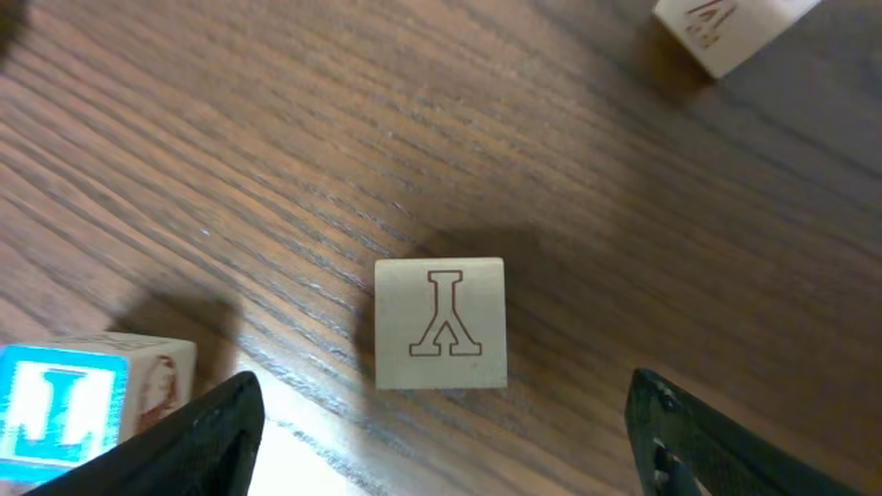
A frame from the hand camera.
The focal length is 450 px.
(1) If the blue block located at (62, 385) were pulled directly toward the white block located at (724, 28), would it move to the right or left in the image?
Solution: Right
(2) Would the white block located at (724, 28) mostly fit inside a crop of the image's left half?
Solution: No
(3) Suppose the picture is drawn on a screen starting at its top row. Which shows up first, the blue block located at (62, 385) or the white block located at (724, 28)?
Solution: The white block
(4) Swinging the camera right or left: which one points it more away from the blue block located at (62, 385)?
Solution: Right
